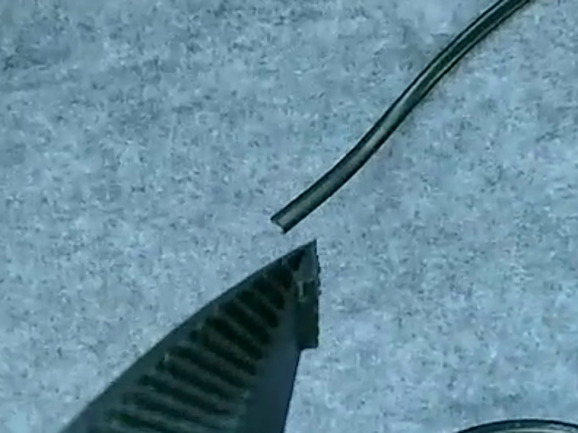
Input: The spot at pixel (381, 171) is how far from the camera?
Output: About 19.2 centimetres
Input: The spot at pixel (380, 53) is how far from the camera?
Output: About 18.5 centimetres
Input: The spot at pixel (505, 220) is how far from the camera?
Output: About 18.7 centimetres
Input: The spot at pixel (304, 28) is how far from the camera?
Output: About 18.8 centimetres
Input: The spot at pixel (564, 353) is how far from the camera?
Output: About 19.2 centimetres
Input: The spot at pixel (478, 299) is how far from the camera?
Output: About 19.4 centimetres
